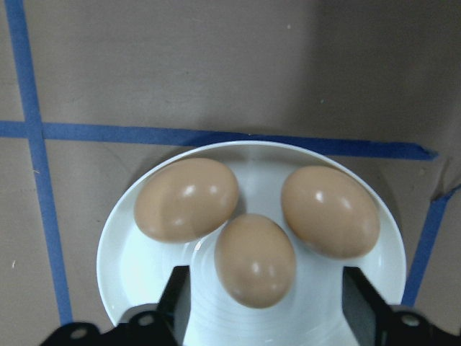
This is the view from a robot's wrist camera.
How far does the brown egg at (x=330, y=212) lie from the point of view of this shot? approx. 0.161 m
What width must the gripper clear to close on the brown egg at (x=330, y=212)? approx. 0.055 m
